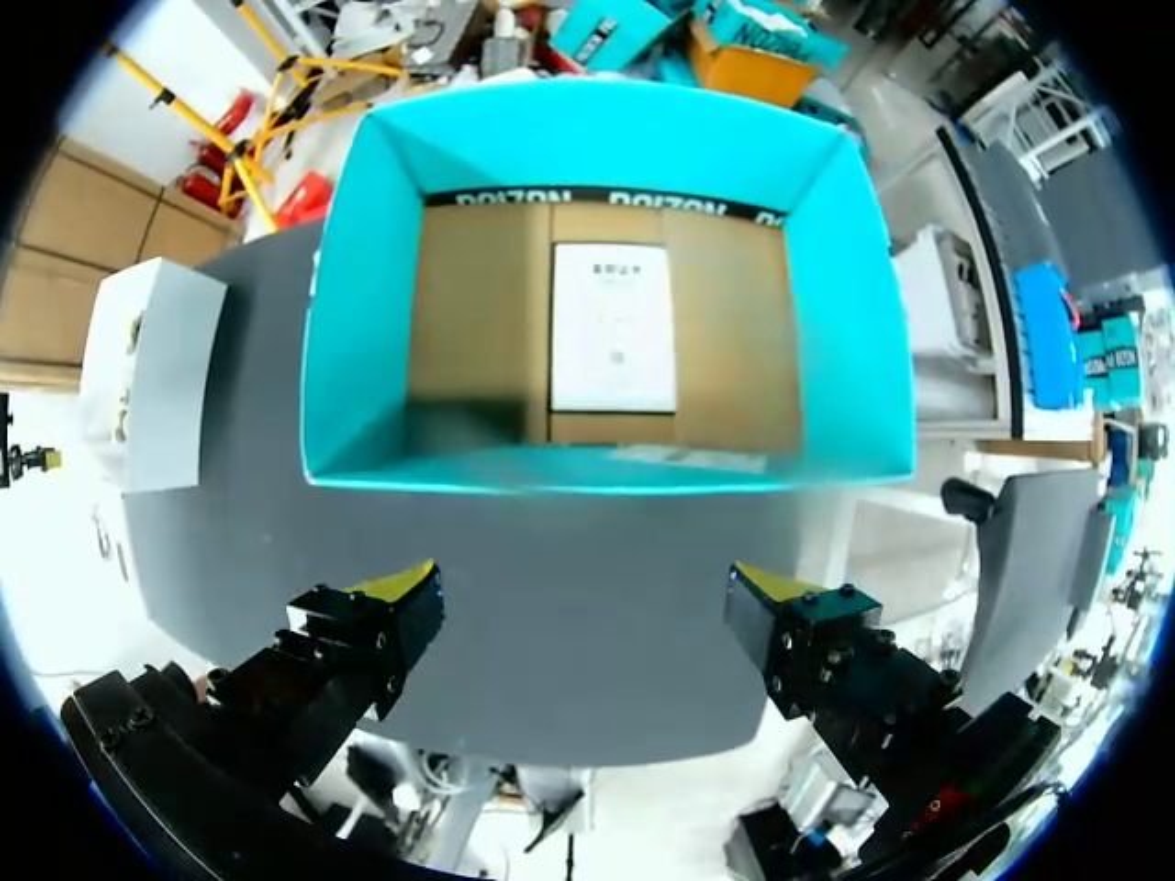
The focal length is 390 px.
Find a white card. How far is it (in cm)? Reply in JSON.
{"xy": [614, 362], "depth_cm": 34.7}
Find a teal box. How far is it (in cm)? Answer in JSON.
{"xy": [414, 151], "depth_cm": 24.6}
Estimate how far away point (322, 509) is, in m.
0.346
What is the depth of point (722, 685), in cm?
35.4
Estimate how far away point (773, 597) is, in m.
0.082
